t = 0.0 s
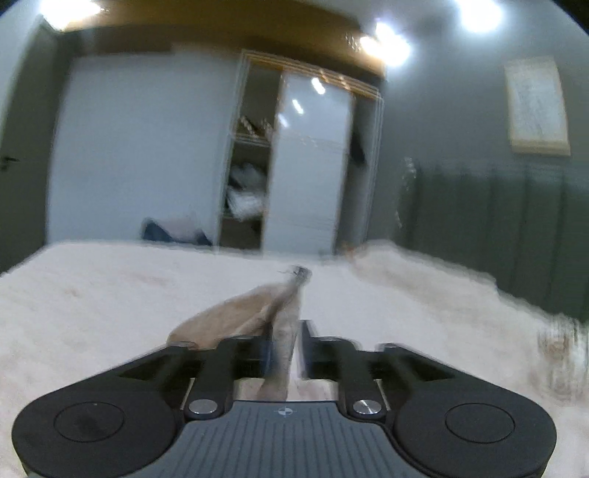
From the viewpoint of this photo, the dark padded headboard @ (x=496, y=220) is 1.08 m away.
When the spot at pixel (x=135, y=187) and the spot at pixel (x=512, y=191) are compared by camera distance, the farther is the spot at pixel (x=135, y=187).
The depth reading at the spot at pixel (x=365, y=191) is 2.26 m.
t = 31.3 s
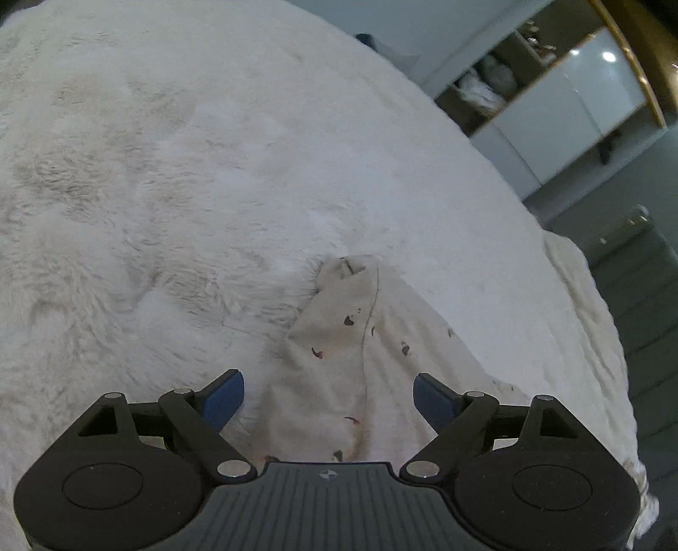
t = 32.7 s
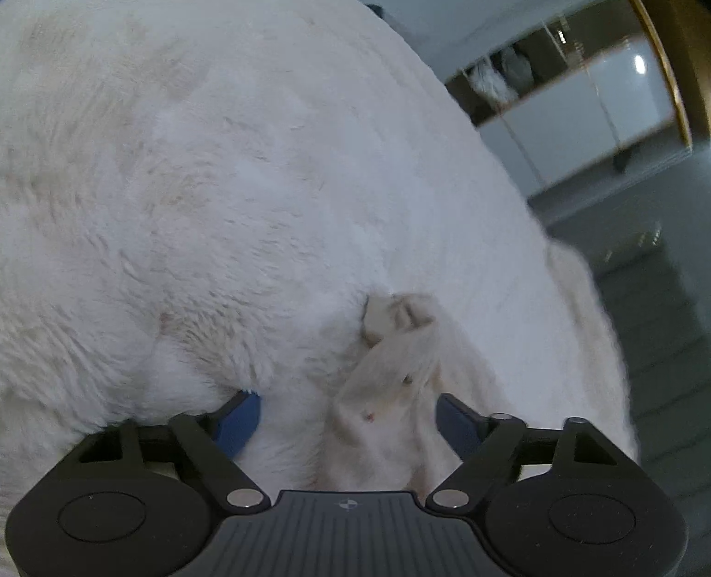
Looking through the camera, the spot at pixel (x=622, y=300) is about 1.30 m away.
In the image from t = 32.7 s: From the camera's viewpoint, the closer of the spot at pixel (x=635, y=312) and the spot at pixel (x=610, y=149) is the spot at pixel (x=635, y=312).
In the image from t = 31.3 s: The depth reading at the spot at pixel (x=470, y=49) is 1.43 m.
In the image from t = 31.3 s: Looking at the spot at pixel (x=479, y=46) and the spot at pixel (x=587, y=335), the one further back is the spot at pixel (x=479, y=46).
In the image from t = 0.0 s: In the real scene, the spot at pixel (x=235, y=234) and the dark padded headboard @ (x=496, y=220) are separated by 1.94 m, point to point.
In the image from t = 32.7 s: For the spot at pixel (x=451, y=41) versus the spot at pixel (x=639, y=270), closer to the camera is the spot at pixel (x=639, y=270).
